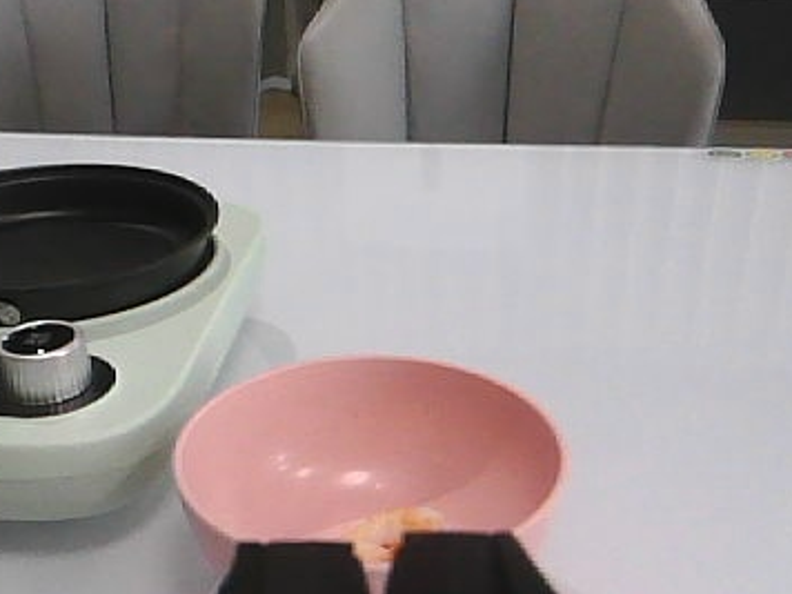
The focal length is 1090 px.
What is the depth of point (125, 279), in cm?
46.3
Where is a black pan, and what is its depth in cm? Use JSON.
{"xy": [54, 241], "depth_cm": 55.5}
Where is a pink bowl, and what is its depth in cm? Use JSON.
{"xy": [321, 446], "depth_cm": 42.1}
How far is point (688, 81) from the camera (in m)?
1.181
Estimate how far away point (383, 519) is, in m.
0.409
